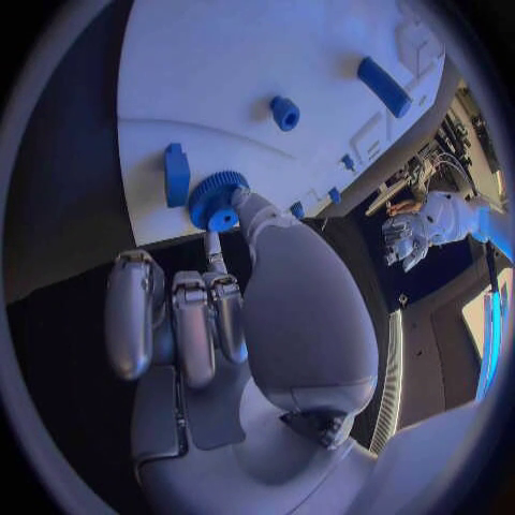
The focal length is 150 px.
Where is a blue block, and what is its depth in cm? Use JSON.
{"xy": [177, 175], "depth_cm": 6.1}
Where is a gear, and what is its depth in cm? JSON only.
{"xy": [219, 200], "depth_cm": 11.9}
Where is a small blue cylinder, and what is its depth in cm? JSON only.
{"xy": [283, 113], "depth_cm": 5.6}
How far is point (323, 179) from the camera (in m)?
0.205
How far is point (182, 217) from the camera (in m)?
0.130
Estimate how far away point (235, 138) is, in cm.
8.6
